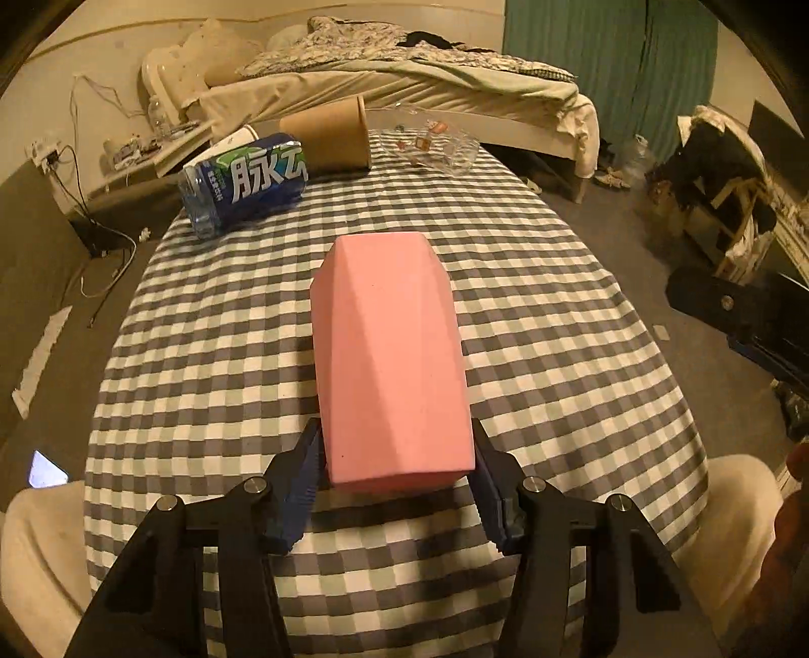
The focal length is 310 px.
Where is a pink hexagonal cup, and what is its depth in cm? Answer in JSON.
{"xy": [389, 359], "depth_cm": 9.9}
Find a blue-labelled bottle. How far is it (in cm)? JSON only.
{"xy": [245, 181], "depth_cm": 20.7}
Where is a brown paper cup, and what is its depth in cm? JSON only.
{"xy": [332, 131], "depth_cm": 24.6}
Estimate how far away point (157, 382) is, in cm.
14.8
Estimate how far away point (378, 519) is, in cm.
11.5
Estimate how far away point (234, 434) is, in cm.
13.5
